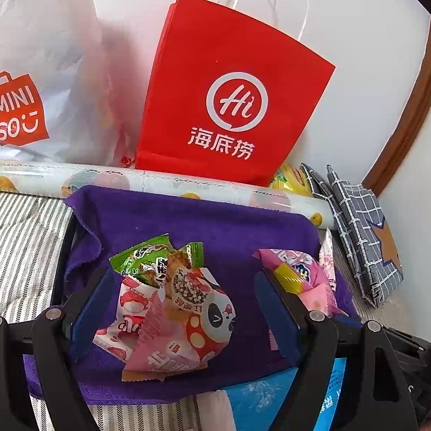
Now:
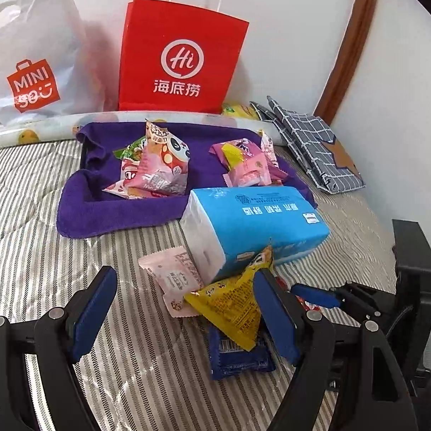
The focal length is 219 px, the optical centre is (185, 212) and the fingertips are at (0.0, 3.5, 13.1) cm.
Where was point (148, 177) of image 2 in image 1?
[158, 362]
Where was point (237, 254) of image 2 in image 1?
out of view
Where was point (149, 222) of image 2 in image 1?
[153, 401]
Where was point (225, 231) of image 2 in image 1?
out of view
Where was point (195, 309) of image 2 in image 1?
out of view
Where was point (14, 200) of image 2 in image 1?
out of view
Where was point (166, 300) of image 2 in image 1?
out of view
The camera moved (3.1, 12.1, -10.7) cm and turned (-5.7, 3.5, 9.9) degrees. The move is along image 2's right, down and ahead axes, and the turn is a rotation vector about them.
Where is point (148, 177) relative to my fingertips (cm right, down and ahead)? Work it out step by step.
In image 1: (158, 362)
Lens distortion: too large to triangulate
Depth ≈ 22.9 cm
Right of the camera = (x − centre x) × depth / focal length = (148 − 185) × 22.9 / 219 = -3.9 cm
Down from the camera = (y − centre y) × depth / focal length = (177 − 212) × 22.9 / 219 = -3.7 cm
Offset = (right, down, depth) − fingertips = (-3.9, -3.7, 22.9) − (0.0, 3.5, 13.1) = (-3.9, -7.2, 9.8) cm
Between the fingers? no
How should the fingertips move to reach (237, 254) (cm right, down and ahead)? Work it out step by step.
In image 1: out of view, so can't triangulate
Depth ≈ 17.3 cm
Right of the camera ≈ 4.3 cm
Down from the camera ≈ 3.4 cm
Offset = (right, down, depth) − fingertips = (4.3, 3.4, 17.3) − (0.0, 3.5, 13.1) = (4.3, -0.1, 4.2) cm
Between the fingers? no
